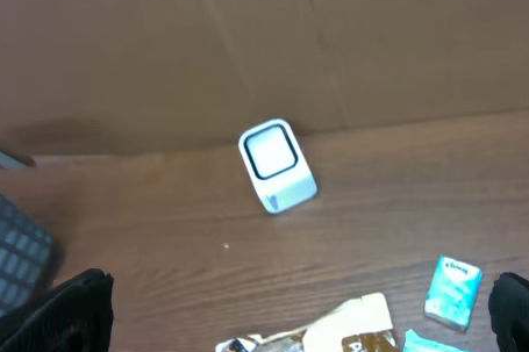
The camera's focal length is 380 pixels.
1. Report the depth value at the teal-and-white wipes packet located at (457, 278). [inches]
18.2
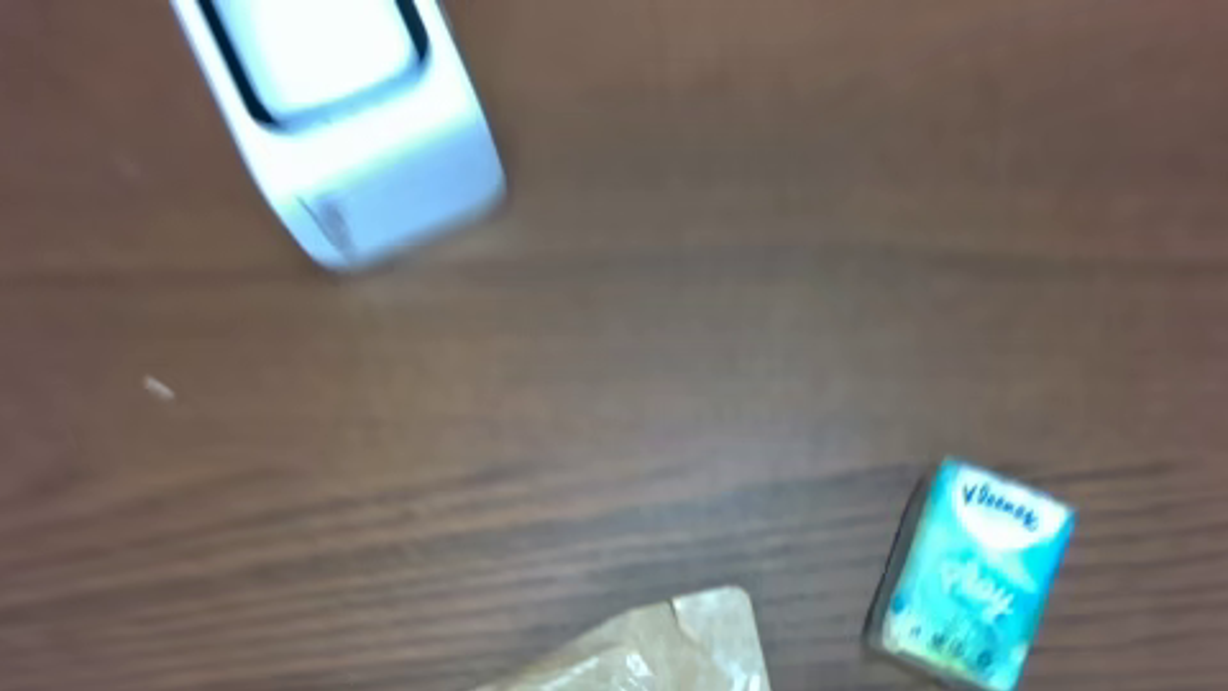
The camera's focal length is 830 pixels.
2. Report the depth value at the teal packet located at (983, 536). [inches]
11.8
